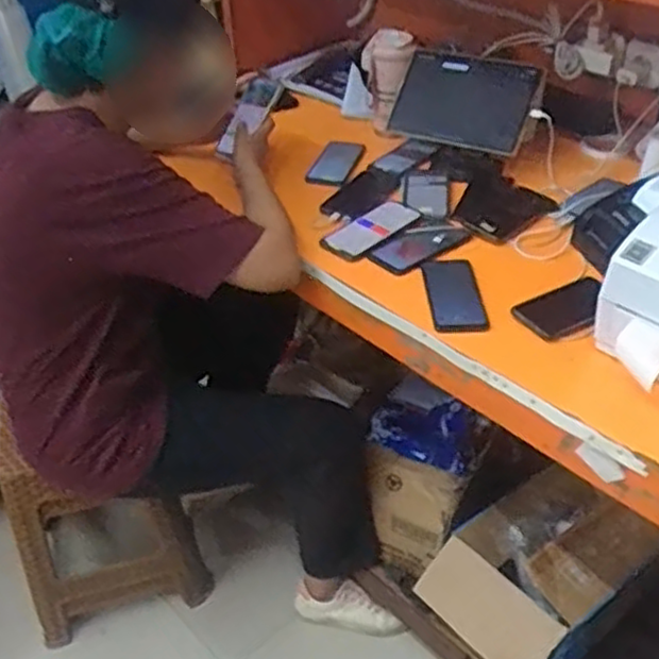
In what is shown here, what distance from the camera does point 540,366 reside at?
0.964 metres

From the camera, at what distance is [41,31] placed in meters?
0.937

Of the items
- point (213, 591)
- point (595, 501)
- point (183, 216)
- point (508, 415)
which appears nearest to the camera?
point (508, 415)

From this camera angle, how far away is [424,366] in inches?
40.17

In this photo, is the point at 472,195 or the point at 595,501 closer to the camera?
the point at 472,195

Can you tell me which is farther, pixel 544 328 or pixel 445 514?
pixel 445 514

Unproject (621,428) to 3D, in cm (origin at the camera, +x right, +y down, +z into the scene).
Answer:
(36.1, 12.3, 91.9)

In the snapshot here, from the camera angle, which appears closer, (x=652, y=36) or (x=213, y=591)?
(x=652, y=36)

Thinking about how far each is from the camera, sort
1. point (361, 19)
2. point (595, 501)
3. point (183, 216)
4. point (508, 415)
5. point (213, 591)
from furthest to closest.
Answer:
point (361, 19)
point (213, 591)
point (595, 501)
point (183, 216)
point (508, 415)

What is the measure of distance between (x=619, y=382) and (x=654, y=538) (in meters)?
0.484

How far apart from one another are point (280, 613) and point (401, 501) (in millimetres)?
371

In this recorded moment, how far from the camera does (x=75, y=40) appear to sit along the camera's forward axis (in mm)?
992

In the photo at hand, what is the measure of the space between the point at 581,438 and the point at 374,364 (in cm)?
76.0

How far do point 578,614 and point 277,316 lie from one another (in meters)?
0.699

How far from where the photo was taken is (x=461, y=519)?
53.38 inches

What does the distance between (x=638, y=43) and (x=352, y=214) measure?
0.628m

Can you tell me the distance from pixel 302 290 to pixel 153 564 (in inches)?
28.57

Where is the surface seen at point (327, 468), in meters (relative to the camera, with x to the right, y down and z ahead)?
(-0.003, 0.292, 1.566)

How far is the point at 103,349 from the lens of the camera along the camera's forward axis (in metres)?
1.109

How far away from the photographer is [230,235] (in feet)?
3.486

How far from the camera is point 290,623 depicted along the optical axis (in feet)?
4.940

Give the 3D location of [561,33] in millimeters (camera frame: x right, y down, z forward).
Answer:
(433, -552, 1401)

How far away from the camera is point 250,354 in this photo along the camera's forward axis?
1.385 metres
